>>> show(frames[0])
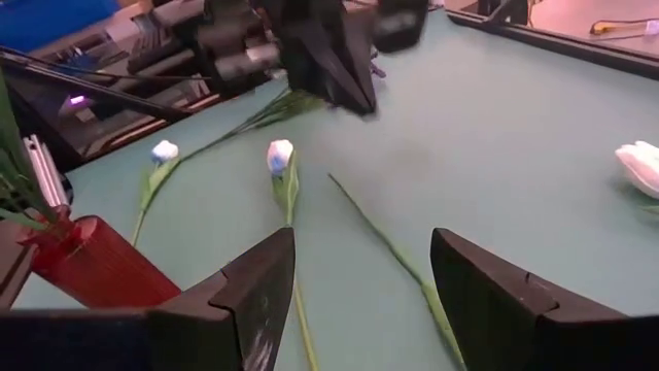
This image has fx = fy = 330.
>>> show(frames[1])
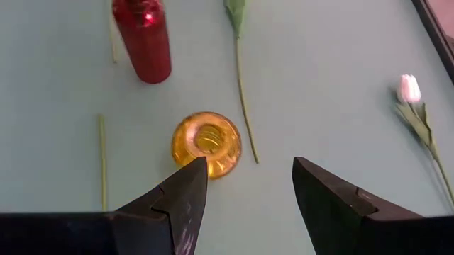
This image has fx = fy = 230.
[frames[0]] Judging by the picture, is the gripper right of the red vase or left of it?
right
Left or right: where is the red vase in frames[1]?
left
